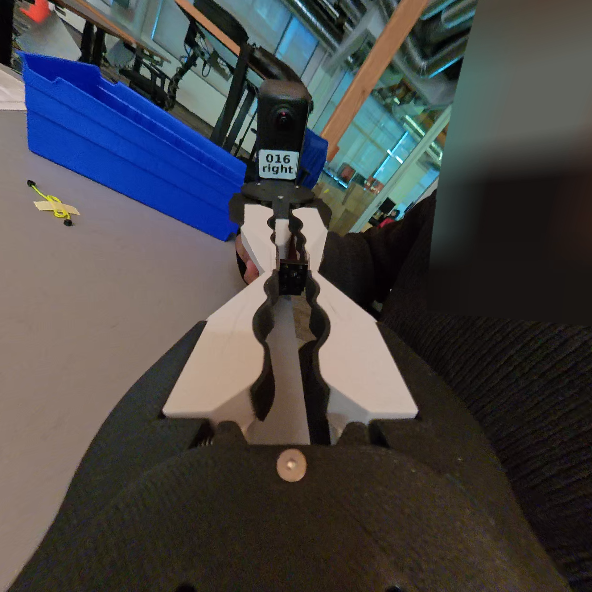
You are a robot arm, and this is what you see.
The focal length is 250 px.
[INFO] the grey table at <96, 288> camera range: 228 millimetres
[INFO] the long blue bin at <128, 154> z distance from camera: 332 millimetres
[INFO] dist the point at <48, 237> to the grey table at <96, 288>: 73 millimetres
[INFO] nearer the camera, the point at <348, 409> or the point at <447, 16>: The point at <348, 409>
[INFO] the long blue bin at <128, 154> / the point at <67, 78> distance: 156 millimetres
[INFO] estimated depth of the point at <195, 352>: 81 millimetres
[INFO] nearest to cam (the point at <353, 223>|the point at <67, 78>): The point at <67, 78>
